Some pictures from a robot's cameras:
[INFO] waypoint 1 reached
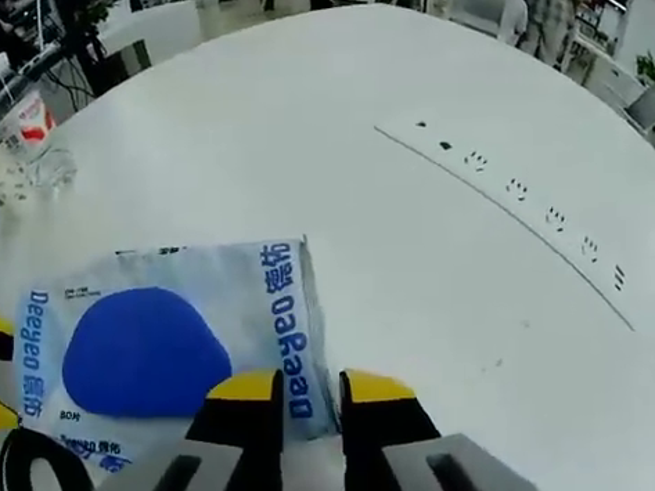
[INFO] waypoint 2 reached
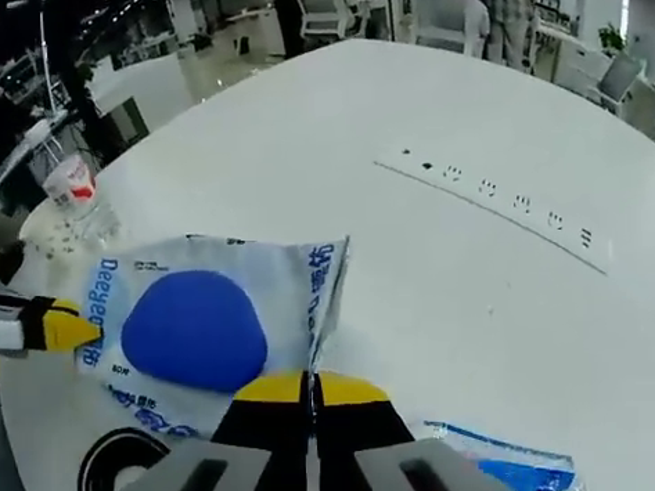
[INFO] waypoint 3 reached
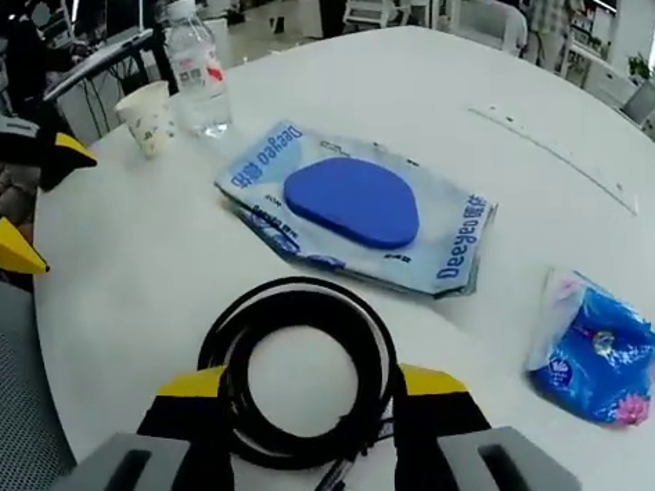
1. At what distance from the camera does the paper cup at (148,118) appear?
25.7 cm
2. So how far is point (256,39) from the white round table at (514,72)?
460.0 cm
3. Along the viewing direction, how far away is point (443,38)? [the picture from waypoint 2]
161.3 cm
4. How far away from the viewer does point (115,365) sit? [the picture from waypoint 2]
16.3 cm
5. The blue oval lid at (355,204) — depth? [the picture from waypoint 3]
21.0 cm
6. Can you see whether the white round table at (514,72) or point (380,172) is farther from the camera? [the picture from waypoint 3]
the white round table at (514,72)
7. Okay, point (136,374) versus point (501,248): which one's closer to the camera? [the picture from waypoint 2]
point (136,374)
